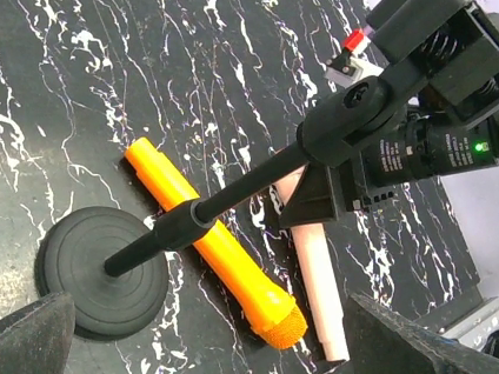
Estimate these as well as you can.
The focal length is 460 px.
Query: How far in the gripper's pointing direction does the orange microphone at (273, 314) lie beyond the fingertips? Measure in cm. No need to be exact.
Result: 14
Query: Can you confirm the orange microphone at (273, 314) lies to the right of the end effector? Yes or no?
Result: yes
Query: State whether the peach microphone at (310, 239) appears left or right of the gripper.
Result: right
